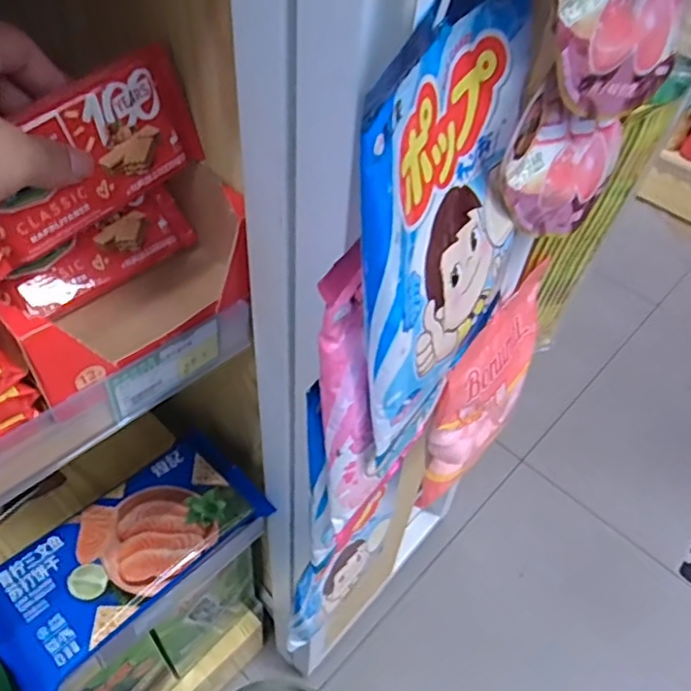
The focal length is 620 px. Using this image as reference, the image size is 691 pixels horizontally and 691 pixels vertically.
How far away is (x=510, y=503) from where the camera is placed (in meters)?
1.170

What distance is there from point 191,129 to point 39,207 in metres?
0.092

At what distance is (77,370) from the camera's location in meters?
0.297

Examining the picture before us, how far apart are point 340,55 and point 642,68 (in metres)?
0.162

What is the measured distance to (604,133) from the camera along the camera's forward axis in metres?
0.342

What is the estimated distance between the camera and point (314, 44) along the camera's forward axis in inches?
8.82

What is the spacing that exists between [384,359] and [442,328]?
0.142ft

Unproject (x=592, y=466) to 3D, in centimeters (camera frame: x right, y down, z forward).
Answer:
(58.0, 28.4, 146.1)

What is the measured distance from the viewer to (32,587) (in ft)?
1.521

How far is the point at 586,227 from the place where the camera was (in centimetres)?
45.4

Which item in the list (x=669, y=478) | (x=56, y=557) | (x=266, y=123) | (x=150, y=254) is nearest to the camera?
(x=266, y=123)

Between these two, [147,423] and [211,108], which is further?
[147,423]

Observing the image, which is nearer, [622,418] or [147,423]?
[147,423]

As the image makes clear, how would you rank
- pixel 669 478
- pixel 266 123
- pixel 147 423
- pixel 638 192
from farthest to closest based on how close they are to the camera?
pixel 638 192 → pixel 669 478 → pixel 147 423 → pixel 266 123

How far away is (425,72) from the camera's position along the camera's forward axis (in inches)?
8.68

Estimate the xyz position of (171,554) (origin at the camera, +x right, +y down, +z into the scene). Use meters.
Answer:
(-0.137, 0.164, 0.487)

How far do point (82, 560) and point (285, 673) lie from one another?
0.536 metres

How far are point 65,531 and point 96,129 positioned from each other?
13.11 inches

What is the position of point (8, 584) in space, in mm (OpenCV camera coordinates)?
(-251, 178, 463)

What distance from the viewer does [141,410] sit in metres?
0.347

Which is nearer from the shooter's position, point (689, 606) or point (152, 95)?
point (152, 95)

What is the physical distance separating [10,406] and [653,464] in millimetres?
1413

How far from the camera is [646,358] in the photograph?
1440 millimetres
